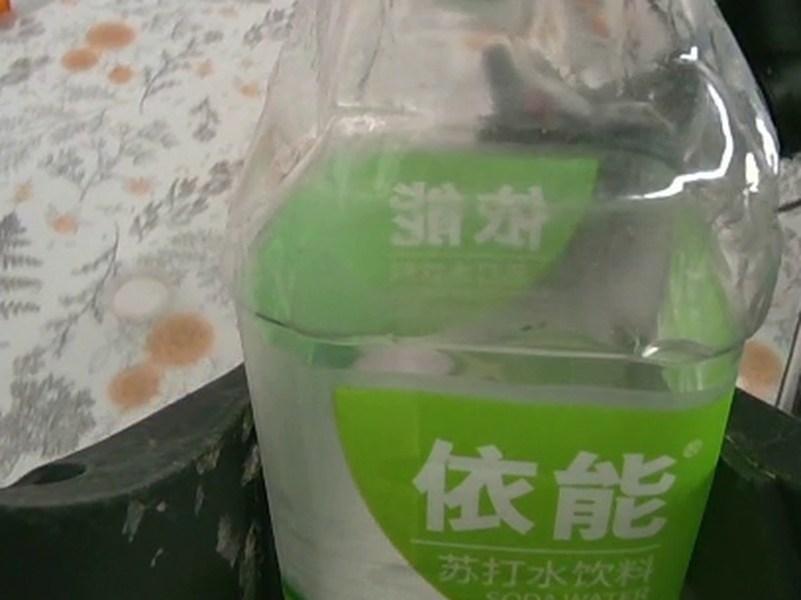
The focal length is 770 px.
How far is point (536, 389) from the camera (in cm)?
7.7
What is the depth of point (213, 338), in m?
0.503
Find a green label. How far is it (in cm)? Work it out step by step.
Pixel: (550, 516)
Endpoints: (375, 519), (697, 526)
Size in pixels = √((697 - 375)² + (526 - 519)²) = 322 px
True size ≈ 3.6 cm
Depth = focal length × true size / size in pixels = 770 × 3.6 / 322 = 8.6 cm
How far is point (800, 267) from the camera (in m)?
0.647
